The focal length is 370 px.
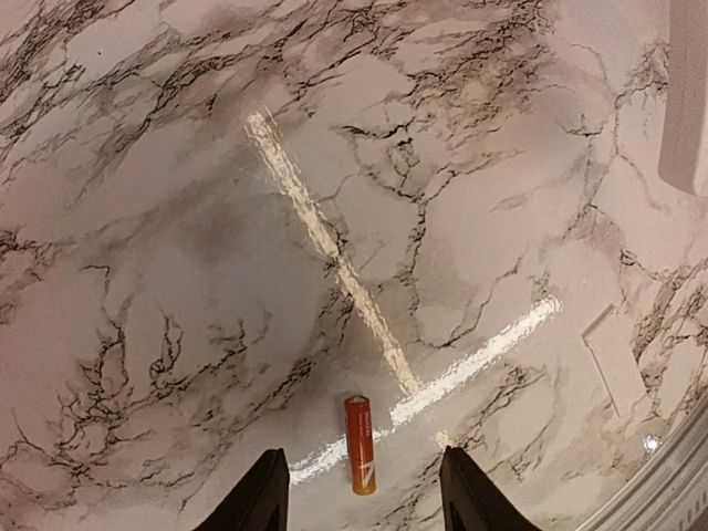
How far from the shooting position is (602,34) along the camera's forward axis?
0.17 metres

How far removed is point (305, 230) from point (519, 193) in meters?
0.10

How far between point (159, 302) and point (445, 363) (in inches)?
4.76

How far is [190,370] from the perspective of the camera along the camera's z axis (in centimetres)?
13.9

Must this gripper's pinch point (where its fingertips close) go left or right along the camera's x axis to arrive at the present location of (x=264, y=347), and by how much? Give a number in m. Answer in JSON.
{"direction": "left", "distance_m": 0.039}

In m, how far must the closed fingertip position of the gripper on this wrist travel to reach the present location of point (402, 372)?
0.06

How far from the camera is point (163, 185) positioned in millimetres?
138

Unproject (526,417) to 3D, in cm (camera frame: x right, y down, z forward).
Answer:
(7.8, 6.8, 15.5)

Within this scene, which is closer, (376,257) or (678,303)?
(376,257)

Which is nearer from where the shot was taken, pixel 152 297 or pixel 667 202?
pixel 152 297

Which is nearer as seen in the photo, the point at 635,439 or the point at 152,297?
the point at 152,297

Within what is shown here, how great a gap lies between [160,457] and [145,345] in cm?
5.1

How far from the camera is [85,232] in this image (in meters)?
0.13

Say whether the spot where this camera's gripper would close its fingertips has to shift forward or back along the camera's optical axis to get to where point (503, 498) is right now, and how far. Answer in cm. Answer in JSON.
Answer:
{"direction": "back", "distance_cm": 2.8}

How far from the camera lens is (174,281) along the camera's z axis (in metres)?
0.14

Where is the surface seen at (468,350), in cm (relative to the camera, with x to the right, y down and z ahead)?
(4.6, 3.3, 15.2)

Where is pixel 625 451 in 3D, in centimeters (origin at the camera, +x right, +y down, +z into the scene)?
(15.5, 10.5, 16.4)

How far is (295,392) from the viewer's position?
0.471ft

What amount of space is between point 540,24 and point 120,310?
255 mm

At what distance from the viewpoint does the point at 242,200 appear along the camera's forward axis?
5.59 inches

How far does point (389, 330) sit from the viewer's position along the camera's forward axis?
148 mm

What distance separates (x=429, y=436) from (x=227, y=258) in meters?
0.11

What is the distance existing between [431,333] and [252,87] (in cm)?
12.9

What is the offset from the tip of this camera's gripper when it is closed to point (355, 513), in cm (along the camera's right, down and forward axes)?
(-0.3, 5.6, 5.3)

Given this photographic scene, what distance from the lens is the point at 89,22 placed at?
0.13 metres
